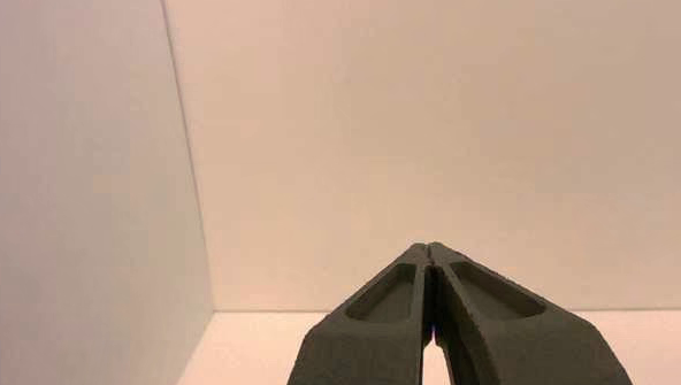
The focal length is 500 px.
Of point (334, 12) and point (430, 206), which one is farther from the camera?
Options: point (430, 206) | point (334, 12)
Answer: point (430, 206)
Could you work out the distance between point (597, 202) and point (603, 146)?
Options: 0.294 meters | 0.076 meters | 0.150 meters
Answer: 0.076 meters
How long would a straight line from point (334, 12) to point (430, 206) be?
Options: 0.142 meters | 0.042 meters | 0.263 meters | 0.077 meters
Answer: 0.263 meters
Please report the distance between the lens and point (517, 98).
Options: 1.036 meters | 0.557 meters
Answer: 0.557 meters
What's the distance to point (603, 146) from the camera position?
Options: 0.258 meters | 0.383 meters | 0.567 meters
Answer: 0.567 meters
